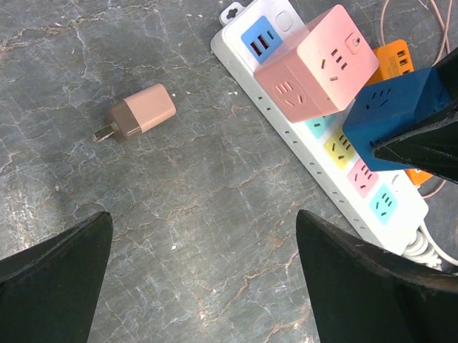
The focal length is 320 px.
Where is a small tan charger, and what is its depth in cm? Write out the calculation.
Position in the image: (135, 114)
Edge pixels: (93, 136), (170, 97)
Size in pixels = sqrt((170 - 93)**2 + (136 - 97)**2) = 86 px
Actual size ~ 6.5 cm
Depth = focal length * actual size / size in pixels = 320 * 6.5 / 86 = 24.2 cm
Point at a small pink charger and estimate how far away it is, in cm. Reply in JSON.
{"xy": [316, 72], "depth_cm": 22.5}
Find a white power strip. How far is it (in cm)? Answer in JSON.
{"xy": [377, 199], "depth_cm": 33.2}
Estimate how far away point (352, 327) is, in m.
0.092
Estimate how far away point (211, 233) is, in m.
0.293
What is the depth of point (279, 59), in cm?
23.6
